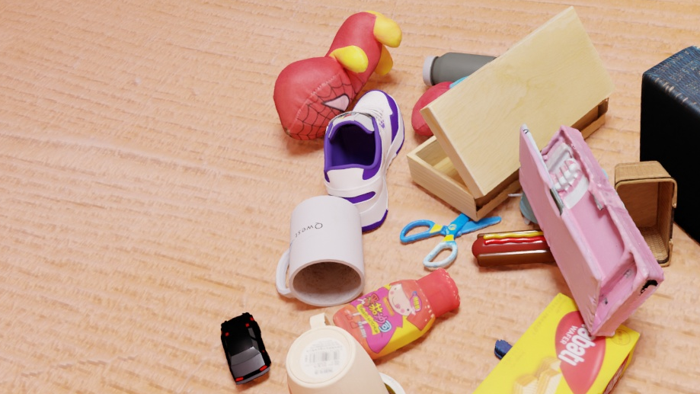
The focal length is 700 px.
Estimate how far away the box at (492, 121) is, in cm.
87.1
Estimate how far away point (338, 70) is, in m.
0.928
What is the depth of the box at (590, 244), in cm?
70.8
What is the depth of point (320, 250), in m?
0.765
